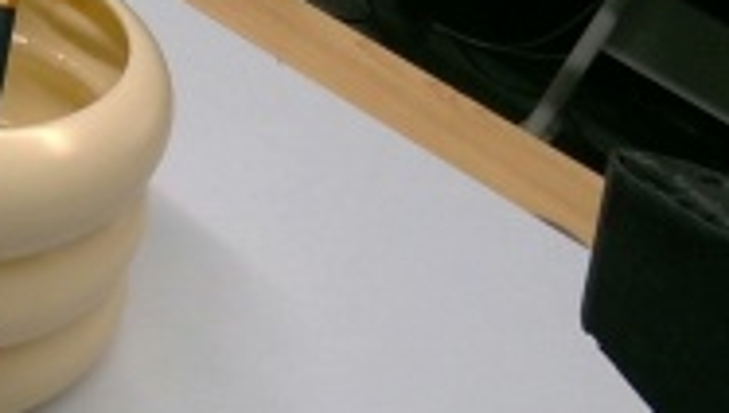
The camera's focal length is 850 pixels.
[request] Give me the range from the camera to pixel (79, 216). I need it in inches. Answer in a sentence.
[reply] Pixel (79, 216) lies at roughly 6.9 inches from the camera.
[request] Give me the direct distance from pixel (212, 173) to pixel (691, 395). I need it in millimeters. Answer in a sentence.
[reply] The real-world distance between pixel (212, 173) and pixel (691, 395) is approximately 255 millimeters.
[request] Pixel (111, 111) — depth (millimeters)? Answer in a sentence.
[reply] Pixel (111, 111) sits 180 millimeters from the camera.
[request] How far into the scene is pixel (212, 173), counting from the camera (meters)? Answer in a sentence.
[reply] From the viewpoint of this photo, pixel (212, 173) is 0.327 meters away.
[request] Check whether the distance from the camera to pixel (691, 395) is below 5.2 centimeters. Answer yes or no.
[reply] no
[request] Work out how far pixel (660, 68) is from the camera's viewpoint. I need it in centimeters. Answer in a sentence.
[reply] In this image, the depth of pixel (660, 68) is roughly 163.8 centimeters.
